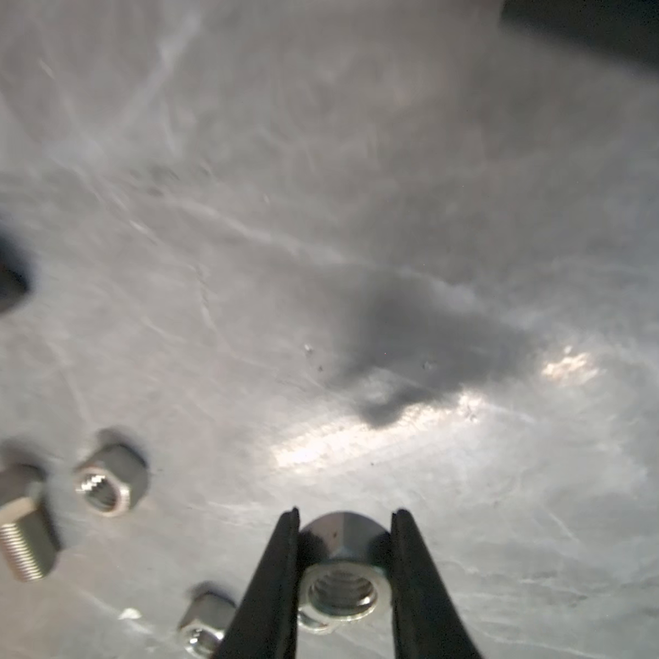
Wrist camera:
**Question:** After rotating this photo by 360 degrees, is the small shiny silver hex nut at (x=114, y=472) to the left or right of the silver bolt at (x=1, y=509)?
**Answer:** right

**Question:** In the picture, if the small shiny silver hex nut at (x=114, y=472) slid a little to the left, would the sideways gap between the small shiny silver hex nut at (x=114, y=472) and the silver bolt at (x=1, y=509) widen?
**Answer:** no

